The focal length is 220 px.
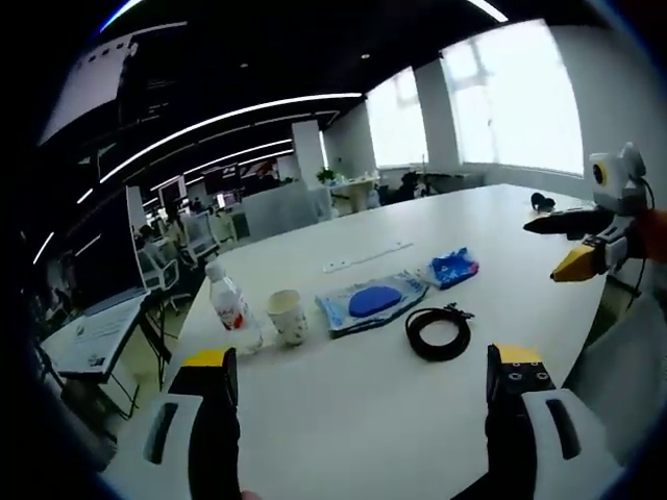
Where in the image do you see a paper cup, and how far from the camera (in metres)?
(289, 317), 0.332 metres

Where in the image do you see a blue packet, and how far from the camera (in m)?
(454, 267), 0.484 m

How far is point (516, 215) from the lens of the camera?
0.799 meters

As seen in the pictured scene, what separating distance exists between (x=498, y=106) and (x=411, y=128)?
1.698m

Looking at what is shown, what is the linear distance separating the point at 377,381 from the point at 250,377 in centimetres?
20.8

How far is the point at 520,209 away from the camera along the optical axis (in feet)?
2.818

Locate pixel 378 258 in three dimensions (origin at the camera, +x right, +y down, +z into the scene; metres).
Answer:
(0.071, 0.005, 0.632)

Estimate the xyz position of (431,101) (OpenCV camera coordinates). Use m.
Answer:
(1.115, -2.227, 2.448)

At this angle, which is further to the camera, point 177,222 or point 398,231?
point 177,222

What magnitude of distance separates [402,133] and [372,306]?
3.809m

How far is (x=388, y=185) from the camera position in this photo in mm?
2840

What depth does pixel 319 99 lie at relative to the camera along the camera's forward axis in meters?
4.043

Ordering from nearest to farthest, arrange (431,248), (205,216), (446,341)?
(446,341)
(431,248)
(205,216)

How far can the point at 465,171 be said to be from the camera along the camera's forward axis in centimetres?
244.8

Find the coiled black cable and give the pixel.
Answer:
[437,333]

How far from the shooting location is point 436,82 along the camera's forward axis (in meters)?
2.218

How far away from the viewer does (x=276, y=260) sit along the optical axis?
0.765 meters

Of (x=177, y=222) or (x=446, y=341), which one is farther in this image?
(x=177, y=222)

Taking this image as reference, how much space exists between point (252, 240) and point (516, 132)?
2.714m

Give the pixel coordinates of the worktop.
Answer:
(344, 417)

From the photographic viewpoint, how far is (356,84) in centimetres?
349.9
